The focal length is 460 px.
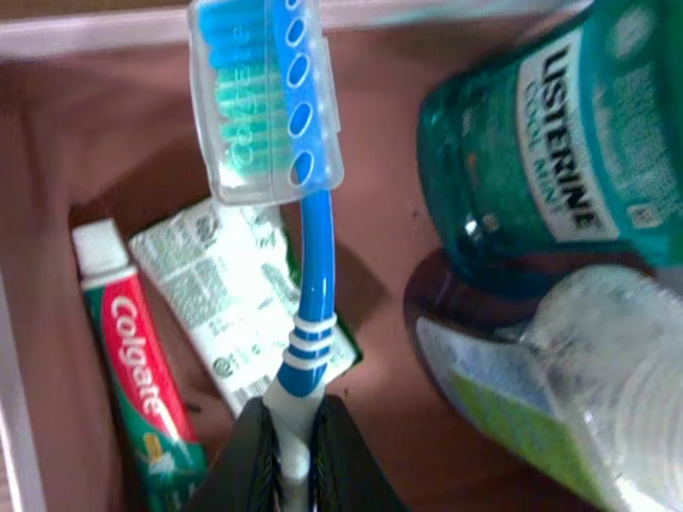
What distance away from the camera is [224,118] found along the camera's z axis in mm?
80

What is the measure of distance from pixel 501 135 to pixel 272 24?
0.338 ft

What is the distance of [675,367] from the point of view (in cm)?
11.1

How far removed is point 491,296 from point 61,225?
0.162 metres

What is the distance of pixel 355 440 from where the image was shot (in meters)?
0.074

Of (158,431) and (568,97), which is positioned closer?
(568,97)

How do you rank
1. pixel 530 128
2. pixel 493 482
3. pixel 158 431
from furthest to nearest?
pixel 493 482 → pixel 158 431 → pixel 530 128

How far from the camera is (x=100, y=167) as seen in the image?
0.182 metres

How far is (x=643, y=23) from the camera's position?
0.359 ft

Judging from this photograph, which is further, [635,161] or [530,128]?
[530,128]

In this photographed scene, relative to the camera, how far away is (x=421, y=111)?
0.218m

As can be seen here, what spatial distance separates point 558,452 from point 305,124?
0.123 meters

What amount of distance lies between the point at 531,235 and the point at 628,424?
0.067m

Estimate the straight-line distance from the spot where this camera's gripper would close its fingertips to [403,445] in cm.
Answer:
14.2

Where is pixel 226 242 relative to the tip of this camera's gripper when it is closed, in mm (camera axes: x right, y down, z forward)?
(-32, -39, 69)

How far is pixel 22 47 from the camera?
4.12 inches

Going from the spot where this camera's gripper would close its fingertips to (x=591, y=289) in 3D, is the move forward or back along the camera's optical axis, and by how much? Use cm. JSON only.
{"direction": "forward", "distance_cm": 3.3}

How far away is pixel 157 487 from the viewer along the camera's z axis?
0.576 feet

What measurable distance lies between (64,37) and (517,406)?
163mm

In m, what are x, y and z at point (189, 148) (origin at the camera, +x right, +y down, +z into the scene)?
(-0.065, -0.046, 0.192)

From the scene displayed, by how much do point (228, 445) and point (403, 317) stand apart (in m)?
0.155

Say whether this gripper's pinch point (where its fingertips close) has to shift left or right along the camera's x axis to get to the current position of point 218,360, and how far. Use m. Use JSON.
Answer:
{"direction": "left", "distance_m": 0.036}

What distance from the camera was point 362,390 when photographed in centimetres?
21.4

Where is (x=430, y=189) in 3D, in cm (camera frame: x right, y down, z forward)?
(4.0, -3.0, 21.4)

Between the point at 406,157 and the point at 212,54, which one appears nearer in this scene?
the point at 212,54

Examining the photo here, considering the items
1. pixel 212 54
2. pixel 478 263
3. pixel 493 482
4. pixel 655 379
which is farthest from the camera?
pixel 493 482

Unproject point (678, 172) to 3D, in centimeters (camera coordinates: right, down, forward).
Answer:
(7.4, -1.8, 10.8)
